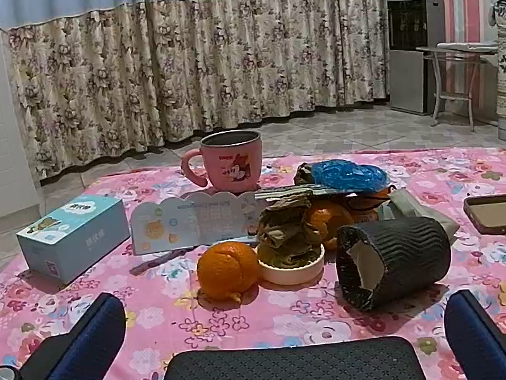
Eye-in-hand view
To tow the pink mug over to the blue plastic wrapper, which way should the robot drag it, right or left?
right

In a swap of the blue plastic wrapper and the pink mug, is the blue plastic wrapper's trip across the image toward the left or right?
left

